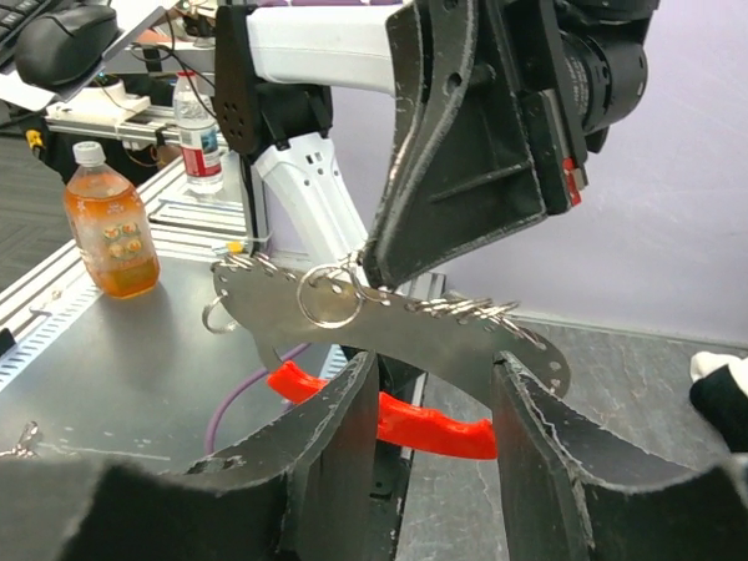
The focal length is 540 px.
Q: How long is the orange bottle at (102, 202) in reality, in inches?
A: 8.1 in
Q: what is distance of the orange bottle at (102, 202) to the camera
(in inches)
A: 25.9 in
